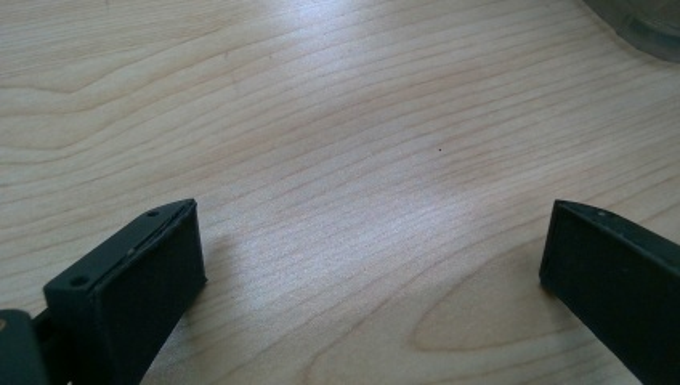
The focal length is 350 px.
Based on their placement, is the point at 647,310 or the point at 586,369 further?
the point at 586,369

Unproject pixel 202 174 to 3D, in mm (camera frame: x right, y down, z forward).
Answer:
(-43, -6, 110)

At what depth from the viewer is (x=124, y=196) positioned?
0.350ft

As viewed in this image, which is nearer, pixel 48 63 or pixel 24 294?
pixel 24 294

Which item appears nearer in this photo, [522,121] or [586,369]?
[586,369]

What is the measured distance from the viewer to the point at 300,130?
0.12 meters

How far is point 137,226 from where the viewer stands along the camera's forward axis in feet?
0.24

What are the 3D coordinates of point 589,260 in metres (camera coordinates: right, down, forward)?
(0.048, 0.013, 0.067)

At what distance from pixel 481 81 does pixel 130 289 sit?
12.5 cm

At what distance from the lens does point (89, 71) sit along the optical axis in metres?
0.13

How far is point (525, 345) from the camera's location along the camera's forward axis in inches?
3.48

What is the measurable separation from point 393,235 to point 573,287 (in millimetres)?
45

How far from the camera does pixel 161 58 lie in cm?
13.2

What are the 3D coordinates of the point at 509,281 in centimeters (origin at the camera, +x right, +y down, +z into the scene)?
(4.7, 2.4, 9.6)

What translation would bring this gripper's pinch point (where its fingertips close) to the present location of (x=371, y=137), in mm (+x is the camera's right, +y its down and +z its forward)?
(1, -26, 3)

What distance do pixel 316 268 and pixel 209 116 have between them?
0.214 feet

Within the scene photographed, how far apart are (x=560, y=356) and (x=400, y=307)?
1.64 inches

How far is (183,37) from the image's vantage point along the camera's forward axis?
0.14 m

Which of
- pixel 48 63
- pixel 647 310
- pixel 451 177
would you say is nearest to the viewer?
pixel 647 310

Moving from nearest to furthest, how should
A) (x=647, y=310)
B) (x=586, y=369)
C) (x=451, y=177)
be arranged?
(x=647, y=310) < (x=586, y=369) < (x=451, y=177)

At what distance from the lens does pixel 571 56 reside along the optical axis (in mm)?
132

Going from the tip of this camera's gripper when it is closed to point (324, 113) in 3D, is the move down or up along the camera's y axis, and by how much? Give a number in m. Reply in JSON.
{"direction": "up", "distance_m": 0.035}

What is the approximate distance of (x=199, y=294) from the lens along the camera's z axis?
3.68 inches

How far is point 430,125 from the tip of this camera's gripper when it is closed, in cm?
3.7

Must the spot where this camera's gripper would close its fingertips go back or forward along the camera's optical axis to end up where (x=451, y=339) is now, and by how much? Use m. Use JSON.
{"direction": "back", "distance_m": 0.024}

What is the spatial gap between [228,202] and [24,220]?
0.06 metres

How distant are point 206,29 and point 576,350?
0.16 m
